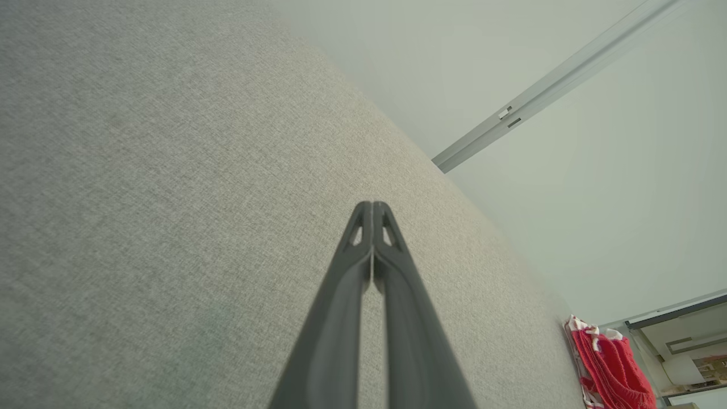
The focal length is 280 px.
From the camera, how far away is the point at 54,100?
0.140m

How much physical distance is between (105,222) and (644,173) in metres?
1.079

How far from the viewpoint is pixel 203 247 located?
15.5 cm

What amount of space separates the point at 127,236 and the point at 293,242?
0.302 feet

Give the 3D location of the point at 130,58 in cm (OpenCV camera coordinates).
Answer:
(-15.9, -9.4, 18.2)

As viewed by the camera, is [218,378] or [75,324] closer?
[75,324]

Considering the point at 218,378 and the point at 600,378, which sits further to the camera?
the point at 600,378

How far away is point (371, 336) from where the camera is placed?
0.645ft

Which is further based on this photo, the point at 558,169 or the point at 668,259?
the point at 668,259

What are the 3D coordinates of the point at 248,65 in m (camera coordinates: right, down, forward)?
(-0.109, -0.125, 0.261)

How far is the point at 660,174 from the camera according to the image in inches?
28.12

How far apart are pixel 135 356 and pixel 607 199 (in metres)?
1.062

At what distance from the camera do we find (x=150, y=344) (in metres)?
0.124

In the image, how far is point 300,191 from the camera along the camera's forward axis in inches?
8.63

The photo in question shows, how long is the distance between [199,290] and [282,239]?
0.058 meters

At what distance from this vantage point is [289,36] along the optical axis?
0.355m

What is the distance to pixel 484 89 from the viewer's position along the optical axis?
0.677 m

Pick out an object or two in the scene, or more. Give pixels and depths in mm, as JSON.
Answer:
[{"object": "garment", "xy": [610, 364], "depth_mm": 396}]
